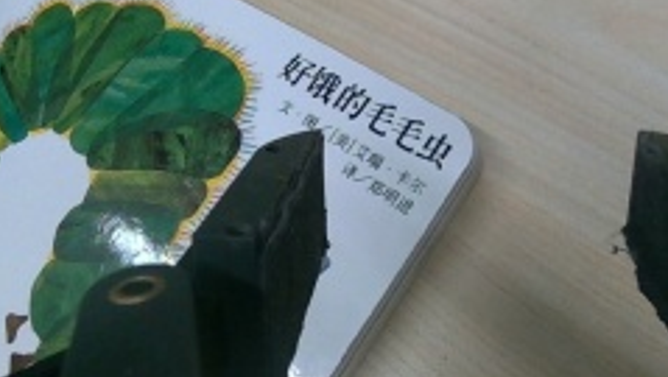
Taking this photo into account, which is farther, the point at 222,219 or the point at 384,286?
the point at 384,286

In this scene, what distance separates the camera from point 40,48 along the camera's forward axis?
194mm

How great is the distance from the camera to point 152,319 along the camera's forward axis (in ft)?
0.21

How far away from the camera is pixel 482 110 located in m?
0.15

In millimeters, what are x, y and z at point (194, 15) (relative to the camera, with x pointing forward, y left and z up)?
(176, 39, 49)

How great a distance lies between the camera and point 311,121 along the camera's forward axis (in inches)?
5.98

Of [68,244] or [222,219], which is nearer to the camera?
[222,219]

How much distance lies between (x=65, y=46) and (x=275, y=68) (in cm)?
7.2

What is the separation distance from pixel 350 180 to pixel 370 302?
0.094 feet

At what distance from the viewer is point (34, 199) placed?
6.95 inches

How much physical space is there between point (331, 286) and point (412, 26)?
7.7 centimetres

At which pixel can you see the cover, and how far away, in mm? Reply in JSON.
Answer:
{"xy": [43, 146], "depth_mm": 181}

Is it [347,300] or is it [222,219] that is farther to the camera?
[347,300]

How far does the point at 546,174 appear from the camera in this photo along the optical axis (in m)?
0.14

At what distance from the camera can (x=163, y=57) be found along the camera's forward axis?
0.17 m

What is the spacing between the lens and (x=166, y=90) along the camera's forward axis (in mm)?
172

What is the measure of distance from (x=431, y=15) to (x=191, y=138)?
73mm

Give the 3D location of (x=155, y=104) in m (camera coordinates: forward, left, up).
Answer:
(0.172, 0.048, 0.023)
